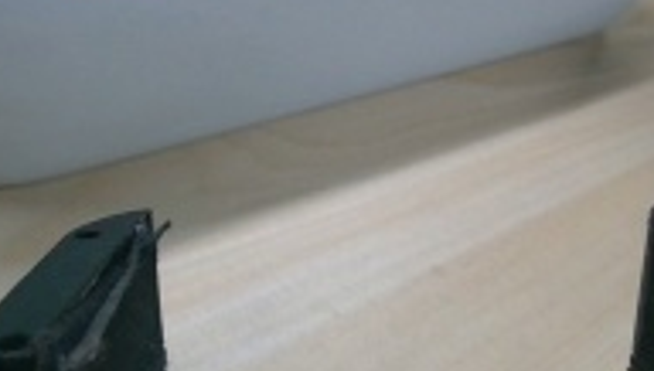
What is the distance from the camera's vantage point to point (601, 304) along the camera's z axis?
0.791 feet

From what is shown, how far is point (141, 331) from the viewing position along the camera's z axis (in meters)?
0.09

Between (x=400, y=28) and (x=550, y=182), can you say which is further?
(x=550, y=182)

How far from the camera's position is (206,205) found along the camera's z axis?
0.706 feet

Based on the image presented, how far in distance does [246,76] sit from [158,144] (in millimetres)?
33

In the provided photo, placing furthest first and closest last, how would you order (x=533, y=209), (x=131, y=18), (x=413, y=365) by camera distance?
(x=533, y=209), (x=413, y=365), (x=131, y=18)

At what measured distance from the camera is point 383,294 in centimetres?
21.6

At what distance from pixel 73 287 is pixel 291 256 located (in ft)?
0.46

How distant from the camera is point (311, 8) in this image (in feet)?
0.64

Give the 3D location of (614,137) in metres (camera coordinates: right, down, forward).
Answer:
(0.117, -0.019, 0.298)

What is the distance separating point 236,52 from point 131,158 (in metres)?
0.05

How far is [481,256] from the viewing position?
0.24 m

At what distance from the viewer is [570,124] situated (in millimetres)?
293

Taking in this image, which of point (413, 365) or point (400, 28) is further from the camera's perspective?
point (400, 28)

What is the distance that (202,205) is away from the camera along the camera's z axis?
0.705 feet

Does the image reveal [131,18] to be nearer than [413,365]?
Yes

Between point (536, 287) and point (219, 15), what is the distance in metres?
0.13

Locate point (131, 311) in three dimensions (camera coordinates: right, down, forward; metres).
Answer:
(-0.022, 0.014, 0.085)

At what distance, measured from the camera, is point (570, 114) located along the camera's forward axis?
0.30m

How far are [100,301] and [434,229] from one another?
0.556ft

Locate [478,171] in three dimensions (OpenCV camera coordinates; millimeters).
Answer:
(54, -5, 260)

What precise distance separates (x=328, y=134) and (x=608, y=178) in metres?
0.11

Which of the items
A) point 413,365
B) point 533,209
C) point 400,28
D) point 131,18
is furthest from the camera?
point 533,209
